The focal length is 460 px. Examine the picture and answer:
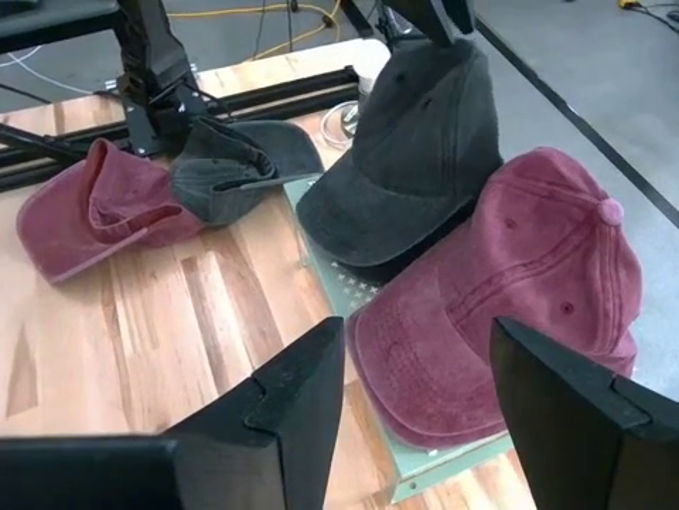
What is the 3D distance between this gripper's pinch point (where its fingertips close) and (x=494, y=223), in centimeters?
21.7

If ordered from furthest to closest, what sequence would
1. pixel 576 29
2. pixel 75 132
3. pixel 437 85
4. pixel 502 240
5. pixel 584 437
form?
pixel 576 29
pixel 75 132
pixel 437 85
pixel 502 240
pixel 584 437

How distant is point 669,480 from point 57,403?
61.8cm

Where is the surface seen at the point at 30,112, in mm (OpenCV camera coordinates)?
(-520, -241, 821)

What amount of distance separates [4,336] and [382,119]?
0.521m

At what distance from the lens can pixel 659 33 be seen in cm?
253.7

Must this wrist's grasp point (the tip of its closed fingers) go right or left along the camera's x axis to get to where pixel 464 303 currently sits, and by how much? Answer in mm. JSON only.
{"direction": "right", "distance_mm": 66}

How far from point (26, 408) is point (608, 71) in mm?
2787

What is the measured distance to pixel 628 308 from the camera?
25.6 cm

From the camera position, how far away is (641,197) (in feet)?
5.983

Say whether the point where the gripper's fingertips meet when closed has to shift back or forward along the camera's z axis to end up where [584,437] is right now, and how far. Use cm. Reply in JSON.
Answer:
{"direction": "back", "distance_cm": 4.4}

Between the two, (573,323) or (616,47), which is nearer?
(573,323)

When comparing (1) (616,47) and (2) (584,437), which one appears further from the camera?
(1) (616,47)

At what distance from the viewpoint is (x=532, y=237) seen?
297mm

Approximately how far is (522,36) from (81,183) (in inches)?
102.35

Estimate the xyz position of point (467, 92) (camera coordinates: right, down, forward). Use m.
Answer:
(0.102, -0.129, 0.357)

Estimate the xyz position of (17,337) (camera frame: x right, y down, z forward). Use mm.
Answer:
(-385, 100, 584)

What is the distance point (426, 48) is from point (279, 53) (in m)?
2.250

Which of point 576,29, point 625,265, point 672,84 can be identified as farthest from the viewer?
point 576,29

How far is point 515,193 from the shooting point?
1.004 feet

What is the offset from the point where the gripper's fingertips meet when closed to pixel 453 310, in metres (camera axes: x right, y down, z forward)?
(0.060, 0.020, 0.210)

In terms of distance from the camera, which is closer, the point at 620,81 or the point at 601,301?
the point at 601,301

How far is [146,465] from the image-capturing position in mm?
36

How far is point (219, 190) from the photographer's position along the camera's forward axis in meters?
0.632

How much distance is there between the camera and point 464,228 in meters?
0.329

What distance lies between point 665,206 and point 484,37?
136.3cm

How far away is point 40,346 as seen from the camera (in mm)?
577
